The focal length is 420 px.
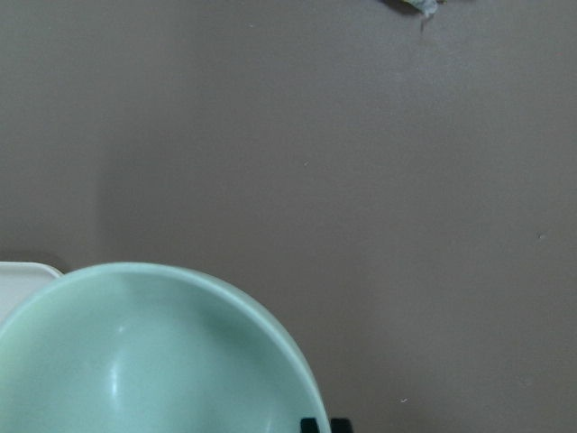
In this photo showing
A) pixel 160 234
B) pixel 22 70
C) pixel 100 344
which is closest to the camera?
pixel 100 344

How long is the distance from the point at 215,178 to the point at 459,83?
0.18 meters

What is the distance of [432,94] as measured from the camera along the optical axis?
0.28m

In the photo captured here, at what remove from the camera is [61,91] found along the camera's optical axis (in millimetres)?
319

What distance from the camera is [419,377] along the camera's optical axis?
27.5cm

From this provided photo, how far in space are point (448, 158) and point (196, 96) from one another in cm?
18.1

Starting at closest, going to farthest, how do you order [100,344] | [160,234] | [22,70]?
[100,344] → [160,234] → [22,70]

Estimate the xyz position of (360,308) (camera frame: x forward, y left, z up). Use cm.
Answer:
(28.2, -4.8, -6.3)

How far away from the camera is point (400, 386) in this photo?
0.28 metres

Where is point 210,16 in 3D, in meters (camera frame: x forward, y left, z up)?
(0.302, 0.057, 0.144)

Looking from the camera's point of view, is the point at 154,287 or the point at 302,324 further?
the point at 302,324

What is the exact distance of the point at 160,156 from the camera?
30.6cm

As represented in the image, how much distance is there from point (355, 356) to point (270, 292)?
72mm

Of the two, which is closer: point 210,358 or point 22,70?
point 210,358

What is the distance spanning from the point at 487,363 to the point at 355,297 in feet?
0.31

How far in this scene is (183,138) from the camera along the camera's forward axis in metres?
0.30

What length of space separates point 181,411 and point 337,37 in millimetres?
251

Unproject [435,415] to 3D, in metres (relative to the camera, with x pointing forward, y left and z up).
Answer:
(0.273, -0.095, -0.131)

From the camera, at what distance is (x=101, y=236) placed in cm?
31.2

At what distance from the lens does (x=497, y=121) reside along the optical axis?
0.887 feet

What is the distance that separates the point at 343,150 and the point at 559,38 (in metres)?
0.15

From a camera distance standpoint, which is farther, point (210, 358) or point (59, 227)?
point (59, 227)

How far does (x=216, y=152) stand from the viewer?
299 millimetres
